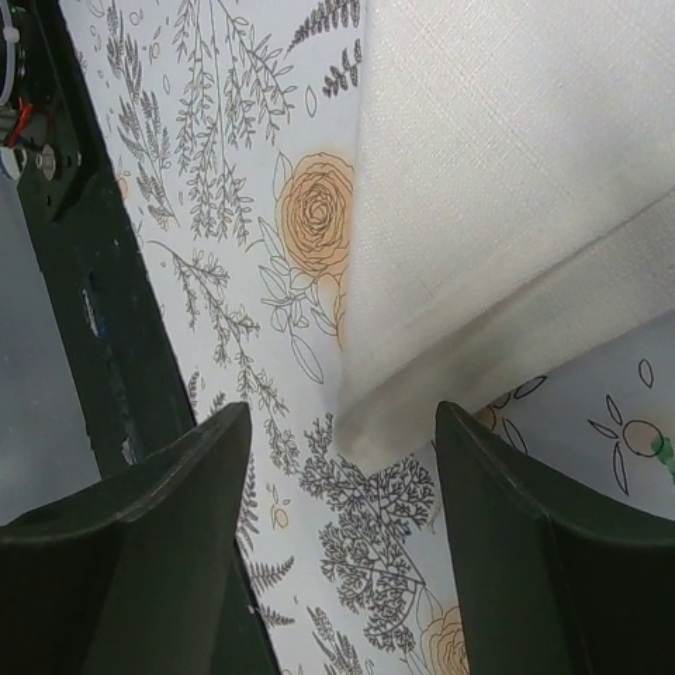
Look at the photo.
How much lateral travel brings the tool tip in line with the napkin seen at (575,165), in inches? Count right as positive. +2.0
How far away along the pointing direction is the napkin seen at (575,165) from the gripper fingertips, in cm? 2.5
